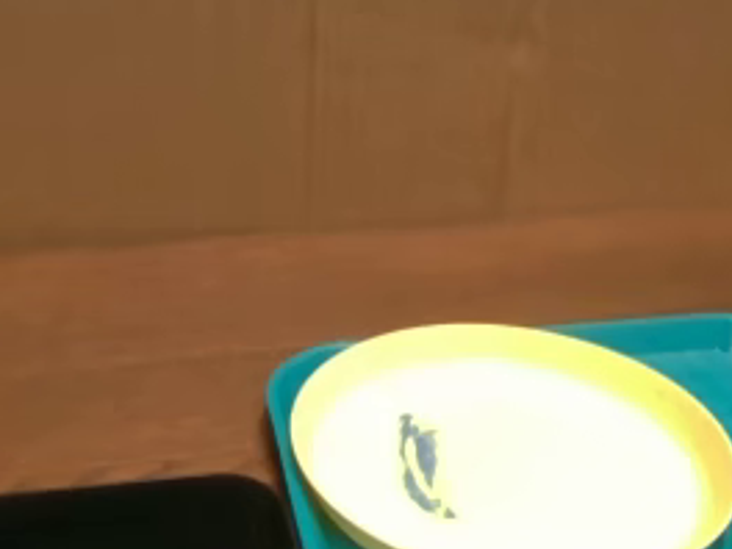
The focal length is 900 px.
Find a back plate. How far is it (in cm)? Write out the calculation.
Pixel: (530, 458)
Endpoints: (292, 410), (730, 519)
Size in the image = sqrt((730 - 292)^2 + (519 - 410)^2) = 451 px
Real size: about 18.2 cm
Distance = focal length * real size / size in the image = 900 * 18.2 / 451 = 36.3 cm
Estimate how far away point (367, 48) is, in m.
0.587
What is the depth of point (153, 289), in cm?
54.8
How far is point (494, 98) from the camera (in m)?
0.621
